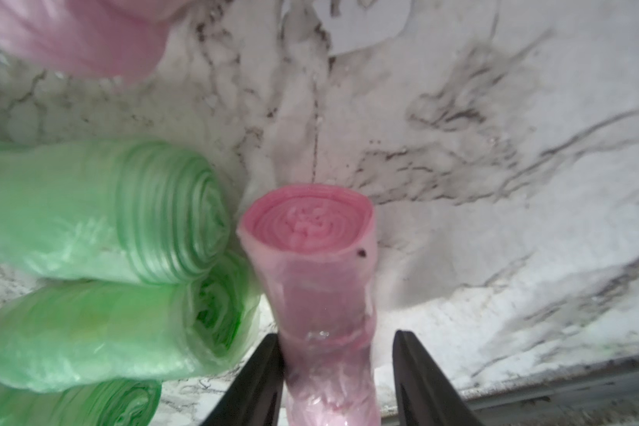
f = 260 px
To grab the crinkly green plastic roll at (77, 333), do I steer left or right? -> Left
